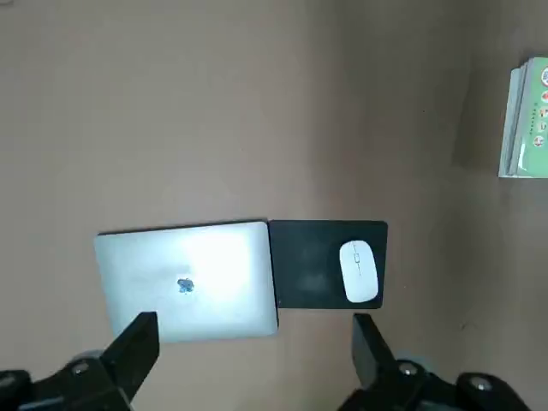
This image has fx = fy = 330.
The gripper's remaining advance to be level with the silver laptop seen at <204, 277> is 41.0 cm.
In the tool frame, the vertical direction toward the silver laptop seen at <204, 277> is down.
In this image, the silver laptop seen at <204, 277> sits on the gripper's left.
